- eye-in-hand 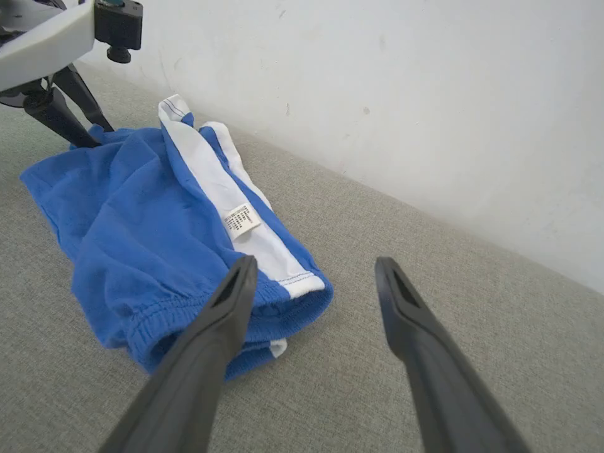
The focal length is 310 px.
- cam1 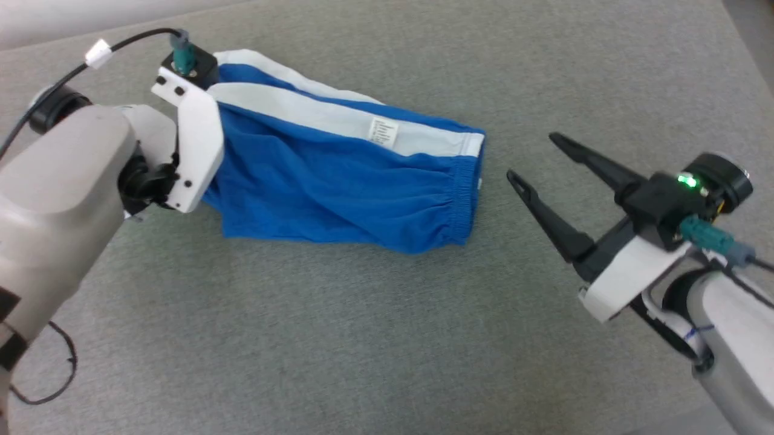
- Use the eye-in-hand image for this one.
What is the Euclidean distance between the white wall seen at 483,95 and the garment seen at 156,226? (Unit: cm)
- roughly 38.4 cm
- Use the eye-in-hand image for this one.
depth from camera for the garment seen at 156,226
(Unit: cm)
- roughly 22.8 cm
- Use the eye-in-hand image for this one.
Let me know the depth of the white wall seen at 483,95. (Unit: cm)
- roughly 36.0 cm
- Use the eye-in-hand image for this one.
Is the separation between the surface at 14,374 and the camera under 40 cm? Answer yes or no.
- yes
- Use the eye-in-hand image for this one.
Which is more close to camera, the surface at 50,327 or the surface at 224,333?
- the surface at 224,333
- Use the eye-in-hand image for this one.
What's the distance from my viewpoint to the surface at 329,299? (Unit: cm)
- roughly 21.3 cm
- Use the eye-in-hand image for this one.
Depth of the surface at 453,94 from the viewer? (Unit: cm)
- roughly 37.5 cm
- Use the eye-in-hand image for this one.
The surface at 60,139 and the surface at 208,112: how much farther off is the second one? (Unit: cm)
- roughly 27.7 cm
